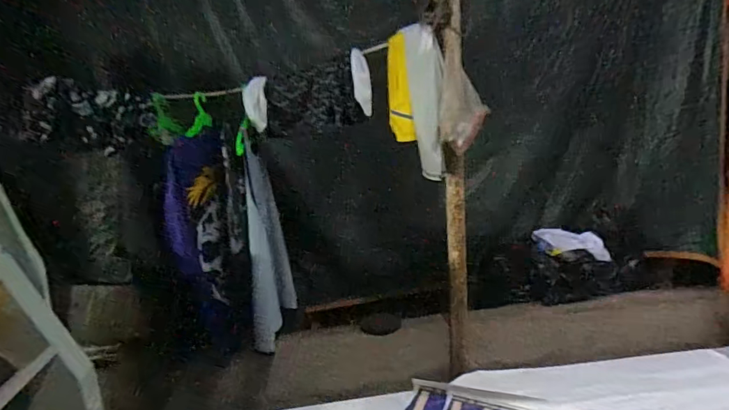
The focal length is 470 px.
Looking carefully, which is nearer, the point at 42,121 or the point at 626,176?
the point at 42,121

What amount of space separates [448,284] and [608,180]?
93.5 cm

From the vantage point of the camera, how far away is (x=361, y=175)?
1591 mm

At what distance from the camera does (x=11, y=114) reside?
1180 millimetres

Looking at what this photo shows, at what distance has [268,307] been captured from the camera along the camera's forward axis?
155.6cm

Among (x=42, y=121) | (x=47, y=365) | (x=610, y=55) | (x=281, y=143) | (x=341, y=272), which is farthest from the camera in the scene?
(x=610, y=55)

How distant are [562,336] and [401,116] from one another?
110.7 centimetres

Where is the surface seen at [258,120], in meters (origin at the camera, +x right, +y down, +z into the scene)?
(-0.325, -0.257, 1.441)

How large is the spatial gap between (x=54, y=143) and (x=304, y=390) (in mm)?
1100

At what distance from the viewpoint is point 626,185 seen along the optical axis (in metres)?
2.03

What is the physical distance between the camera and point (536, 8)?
1.96 metres

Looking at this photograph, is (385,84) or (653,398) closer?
(653,398)

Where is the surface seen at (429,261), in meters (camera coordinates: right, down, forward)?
(0.233, 0.203, 1.683)

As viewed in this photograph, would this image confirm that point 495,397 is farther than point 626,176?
No

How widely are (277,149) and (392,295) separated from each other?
66.9 cm

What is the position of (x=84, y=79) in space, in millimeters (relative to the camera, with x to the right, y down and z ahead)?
(-822, -370, 1384)

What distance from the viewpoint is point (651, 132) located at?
1972mm

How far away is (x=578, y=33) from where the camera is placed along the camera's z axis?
6.449 feet

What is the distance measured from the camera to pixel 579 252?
6.247 ft

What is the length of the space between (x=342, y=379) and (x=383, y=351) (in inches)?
7.08

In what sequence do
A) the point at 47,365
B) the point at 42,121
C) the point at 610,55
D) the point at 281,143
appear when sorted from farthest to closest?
1. the point at 610,55
2. the point at 281,143
3. the point at 42,121
4. the point at 47,365

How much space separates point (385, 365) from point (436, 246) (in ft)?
1.59

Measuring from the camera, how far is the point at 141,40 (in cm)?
144.3
